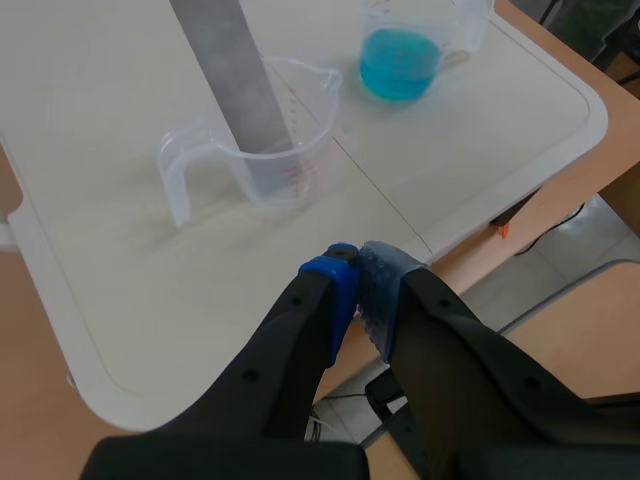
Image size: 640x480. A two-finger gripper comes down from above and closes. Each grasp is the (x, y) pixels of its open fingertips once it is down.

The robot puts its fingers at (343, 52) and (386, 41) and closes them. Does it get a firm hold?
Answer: Yes

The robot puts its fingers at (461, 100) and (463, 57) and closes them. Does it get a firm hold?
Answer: No

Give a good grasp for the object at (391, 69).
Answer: [[353, 38], [438, 75]]

